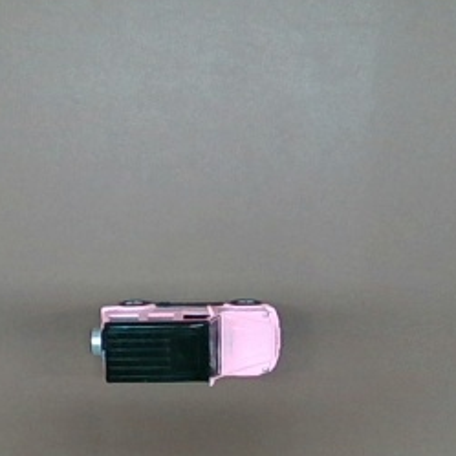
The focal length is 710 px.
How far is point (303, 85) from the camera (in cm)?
48.5
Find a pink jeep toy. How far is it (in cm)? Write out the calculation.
Location: (149, 343)
Edge pixels: (92, 343), (279, 340)
Apparent size = √((279 − 92)² + (343 − 340)²) = 187 px
True size ≈ 12.6 cm
Depth = focal length × true size ÷ apparent size = 710 × 12.6 ÷ 187 = 47.8 cm
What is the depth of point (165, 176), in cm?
50.1
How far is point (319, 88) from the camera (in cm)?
48.5
